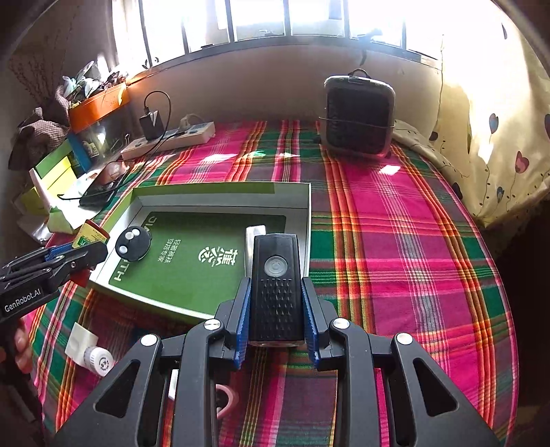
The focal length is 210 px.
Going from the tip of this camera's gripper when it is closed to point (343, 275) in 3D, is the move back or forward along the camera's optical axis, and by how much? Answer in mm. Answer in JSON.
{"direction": "forward", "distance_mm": 46}

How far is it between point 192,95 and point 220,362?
0.619m

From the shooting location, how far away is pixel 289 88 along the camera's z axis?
42.4cm

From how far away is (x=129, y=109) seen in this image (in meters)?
0.498

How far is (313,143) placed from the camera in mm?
360

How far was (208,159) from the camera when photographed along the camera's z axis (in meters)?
0.345

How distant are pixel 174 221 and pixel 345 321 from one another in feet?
0.739

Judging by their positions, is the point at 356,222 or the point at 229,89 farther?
the point at 229,89

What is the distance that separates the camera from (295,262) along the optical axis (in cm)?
11.7

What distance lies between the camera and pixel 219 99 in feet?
1.541

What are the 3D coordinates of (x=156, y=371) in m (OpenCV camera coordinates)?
(-0.041, 0.049, 0.053)

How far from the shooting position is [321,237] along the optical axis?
208mm

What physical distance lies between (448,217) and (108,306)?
1.378 feet

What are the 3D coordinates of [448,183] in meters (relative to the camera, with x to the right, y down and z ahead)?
(0.299, -0.080, 0.262)

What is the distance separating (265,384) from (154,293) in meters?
0.129

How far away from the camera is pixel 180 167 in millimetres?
329

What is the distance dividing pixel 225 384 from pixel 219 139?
426 mm

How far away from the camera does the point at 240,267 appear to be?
18.8 centimetres

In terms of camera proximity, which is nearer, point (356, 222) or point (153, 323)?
point (153, 323)

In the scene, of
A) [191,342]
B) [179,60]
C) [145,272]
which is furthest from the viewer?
[179,60]

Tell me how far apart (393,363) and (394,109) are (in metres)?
0.317

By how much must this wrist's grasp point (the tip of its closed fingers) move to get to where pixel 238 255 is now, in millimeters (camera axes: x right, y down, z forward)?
(-35, -13, 68)

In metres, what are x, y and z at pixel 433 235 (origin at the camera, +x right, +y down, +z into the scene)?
(0.185, 0.006, 0.194)

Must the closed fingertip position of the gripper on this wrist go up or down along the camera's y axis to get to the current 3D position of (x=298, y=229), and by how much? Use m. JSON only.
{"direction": "up", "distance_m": 0.038}

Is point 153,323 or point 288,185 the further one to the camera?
point 288,185

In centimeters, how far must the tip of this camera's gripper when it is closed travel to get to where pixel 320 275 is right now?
6.3

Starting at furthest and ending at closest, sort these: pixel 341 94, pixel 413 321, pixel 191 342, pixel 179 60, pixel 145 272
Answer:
pixel 179 60, pixel 341 94, pixel 145 272, pixel 413 321, pixel 191 342
